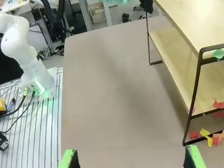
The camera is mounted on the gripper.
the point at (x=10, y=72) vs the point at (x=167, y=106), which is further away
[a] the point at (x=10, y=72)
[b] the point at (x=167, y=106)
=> [a] the point at (x=10, y=72)
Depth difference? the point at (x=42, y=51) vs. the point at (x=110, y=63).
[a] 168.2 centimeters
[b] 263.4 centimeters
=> [a] 168.2 centimeters
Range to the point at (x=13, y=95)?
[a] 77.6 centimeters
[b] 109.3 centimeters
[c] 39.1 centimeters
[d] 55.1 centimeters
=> [b] 109.3 centimeters
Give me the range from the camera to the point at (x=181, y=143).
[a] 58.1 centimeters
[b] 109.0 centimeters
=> [a] 58.1 centimeters
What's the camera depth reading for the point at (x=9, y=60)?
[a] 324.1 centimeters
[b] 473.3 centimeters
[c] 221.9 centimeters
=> [c] 221.9 centimeters
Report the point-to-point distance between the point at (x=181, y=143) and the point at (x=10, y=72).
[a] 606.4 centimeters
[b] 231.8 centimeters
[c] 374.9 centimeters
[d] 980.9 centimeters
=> [b] 231.8 centimeters
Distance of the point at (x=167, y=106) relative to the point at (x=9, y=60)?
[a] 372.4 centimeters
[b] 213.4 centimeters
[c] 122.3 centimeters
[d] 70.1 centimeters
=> [b] 213.4 centimeters
